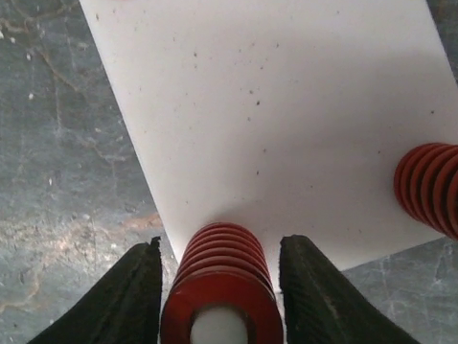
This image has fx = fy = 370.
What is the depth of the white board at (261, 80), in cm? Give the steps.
Real span ≈ 12.0 cm
Endpoints: (128, 129), (431, 18)
Apparent span = √((431 - 128)² + (129 - 18)²) = 323 px
Distance = focal length × real span / apparent span = 370 × 12.0 / 323 = 13.7 cm
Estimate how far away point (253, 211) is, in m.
0.142
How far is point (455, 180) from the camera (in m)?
0.104
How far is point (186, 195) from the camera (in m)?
0.144
